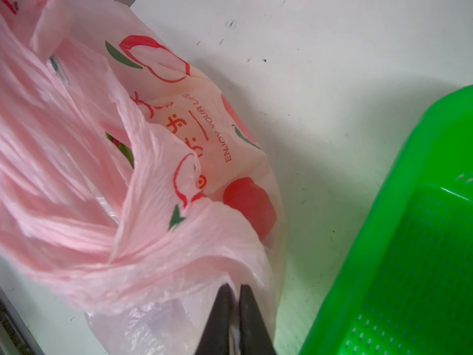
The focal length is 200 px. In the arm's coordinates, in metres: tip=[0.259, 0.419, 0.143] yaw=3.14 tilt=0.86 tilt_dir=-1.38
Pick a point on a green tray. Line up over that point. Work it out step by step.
Green tray: at (464, 126)
Where the gripper would land: (261, 279)
Offset right in the image ≈ 0.156 m
Offset up in the image ≈ 0.100 m
Image right, in the arm's axes = (cos(yaw), sin(yaw)) = (cos(3.14), sin(3.14)) = (-1.000, 0.002)
Image up, in the arm's axes = (-sin(yaw), cos(yaw)) = (-0.002, -1.000)
Move = offset right × image right + offset up × image up = 0.156 × (-1.000, 0.002) + 0.100 × (-0.002, -1.000) = (-0.156, -0.100) m
Goal = tip + move = (0.259, 0.419) + (-0.156, -0.100) = (0.103, 0.319) m
Length of the move = √((-0.156)² + (-0.100)²) = 0.185 m
Lined up to begin with (within 0.02 m)? 0.185 ≥ 0.02, so no
